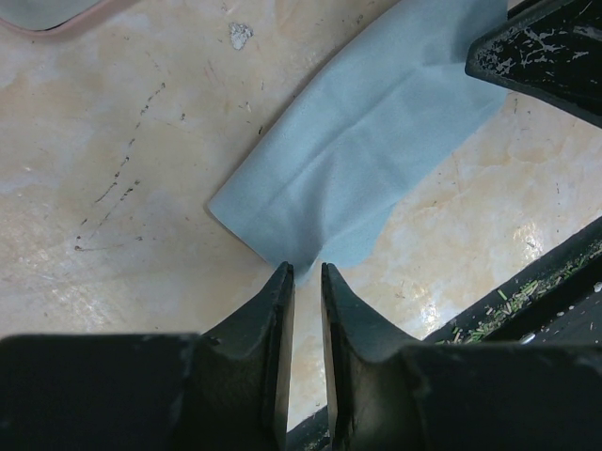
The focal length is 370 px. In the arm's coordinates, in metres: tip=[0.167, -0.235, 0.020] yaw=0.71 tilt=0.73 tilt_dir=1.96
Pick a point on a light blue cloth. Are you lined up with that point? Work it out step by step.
Light blue cloth: at (393, 102)
Going straight down, the gripper lands at: (304, 269)
Error right in the image: about 0.037 m
Error up in the image: about 0.068 m
Image right, in the arm's axes = (cos(yaw), sin(yaw)) = (cos(0.71), sin(0.71)) = (0.758, 0.652)
Image up, in the arm's axes = (-sin(yaw), cos(yaw)) = (-0.652, 0.758)
Move = error right * image right + error up * image up = 0.037 * (0.758, 0.652) + 0.068 * (-0.652, 0.758) = (-0.016, 0.076) m
Goal = tip + move = (0.167, -0.235) + (-0.016, 0.076) = (0.151, -0.159) m
Distance to move = sqrt((-0.016)^2 + 0.076^2) = 0.078 m
Lined up (within 0.02 m)? 0.078 >= 0.02, so no
